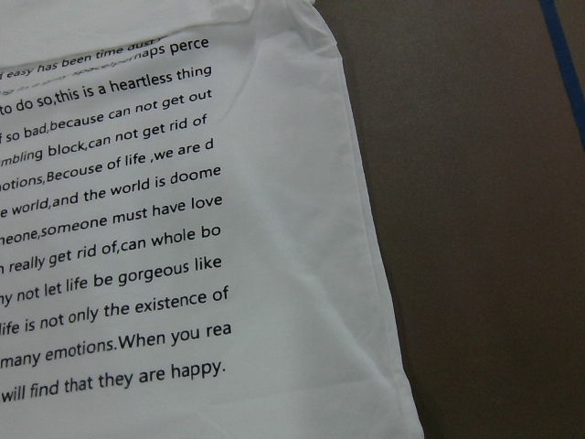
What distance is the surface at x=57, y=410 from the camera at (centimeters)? 27.6 cm
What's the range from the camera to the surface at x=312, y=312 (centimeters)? 26.9 cm
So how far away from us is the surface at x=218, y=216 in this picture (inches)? 11.8 in
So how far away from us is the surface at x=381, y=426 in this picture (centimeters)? 24.1 cm
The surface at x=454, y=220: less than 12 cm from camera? no
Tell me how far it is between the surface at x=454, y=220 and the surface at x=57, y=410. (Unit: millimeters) 287 mm
